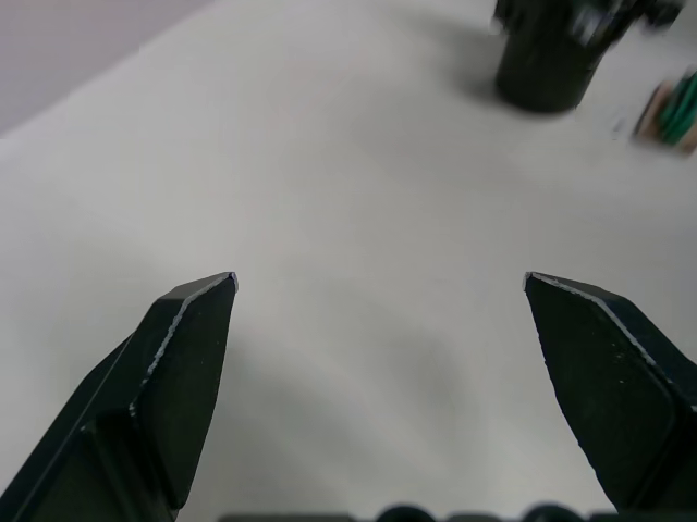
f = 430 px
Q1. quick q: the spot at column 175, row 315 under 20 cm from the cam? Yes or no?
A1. yes

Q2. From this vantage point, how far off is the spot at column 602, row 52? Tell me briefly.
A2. 19.6 cm.

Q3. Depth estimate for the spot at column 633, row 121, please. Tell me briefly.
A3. Roughly 21.1 cm.

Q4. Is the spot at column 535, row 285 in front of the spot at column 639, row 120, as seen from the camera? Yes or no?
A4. yes

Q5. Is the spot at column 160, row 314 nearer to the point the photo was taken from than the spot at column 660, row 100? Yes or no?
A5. yes

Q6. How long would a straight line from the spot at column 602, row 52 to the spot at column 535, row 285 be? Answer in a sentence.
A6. They're about 15.9 cm apart.

